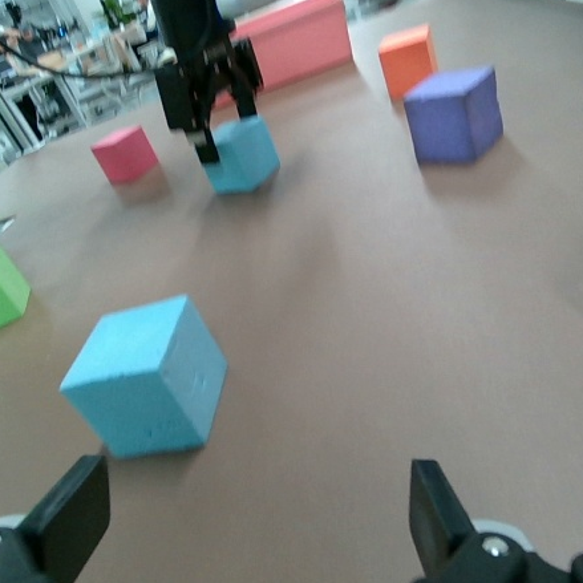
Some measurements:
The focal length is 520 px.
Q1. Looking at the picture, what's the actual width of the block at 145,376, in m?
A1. 0.090 m

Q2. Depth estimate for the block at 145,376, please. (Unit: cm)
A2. 25.2 cm

